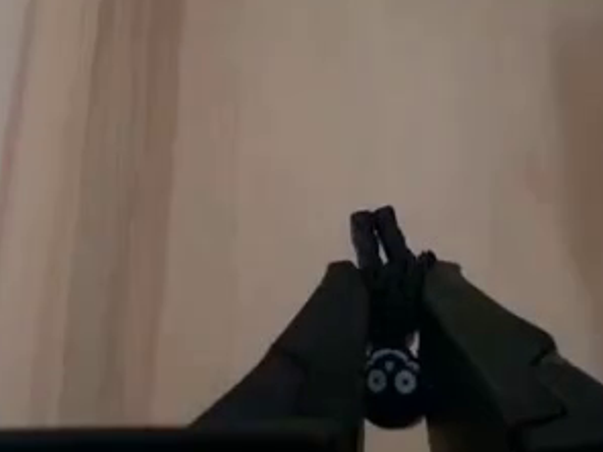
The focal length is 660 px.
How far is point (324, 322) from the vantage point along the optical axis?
8.3cm

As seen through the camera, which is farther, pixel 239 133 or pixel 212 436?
pixel 239 133

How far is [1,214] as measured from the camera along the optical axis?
0.625 feet

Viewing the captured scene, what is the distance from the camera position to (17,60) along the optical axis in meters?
0.202

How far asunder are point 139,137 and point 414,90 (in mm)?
79

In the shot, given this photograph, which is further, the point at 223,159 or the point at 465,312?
the point at 223,159

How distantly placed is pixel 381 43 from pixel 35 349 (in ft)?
0.412

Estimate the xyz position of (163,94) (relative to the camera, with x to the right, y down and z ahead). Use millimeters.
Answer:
(-40, -38, 192)

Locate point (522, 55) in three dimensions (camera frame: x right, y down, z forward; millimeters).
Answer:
(62, -48, 179)

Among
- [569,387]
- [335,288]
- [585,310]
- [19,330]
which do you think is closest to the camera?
[569,387]

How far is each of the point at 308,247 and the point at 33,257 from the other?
76 mm

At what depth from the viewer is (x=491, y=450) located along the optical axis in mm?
68

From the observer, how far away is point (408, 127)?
179 mm

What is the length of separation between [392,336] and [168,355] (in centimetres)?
9.3

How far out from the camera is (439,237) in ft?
0.561

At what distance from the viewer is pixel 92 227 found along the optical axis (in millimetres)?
186

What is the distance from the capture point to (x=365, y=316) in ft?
0.279

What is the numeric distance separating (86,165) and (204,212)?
0.038 m

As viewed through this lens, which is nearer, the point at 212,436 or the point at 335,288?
the point at 212,436

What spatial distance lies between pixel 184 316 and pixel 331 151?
59mm

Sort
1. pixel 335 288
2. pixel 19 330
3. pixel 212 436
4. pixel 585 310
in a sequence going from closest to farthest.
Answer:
pixel 212 436
pixel 335 288
pixel 585 310
pixel 19 330

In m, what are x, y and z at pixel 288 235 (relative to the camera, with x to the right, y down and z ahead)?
(-0.003, 0.002, 0.177)

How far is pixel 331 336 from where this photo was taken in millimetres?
78
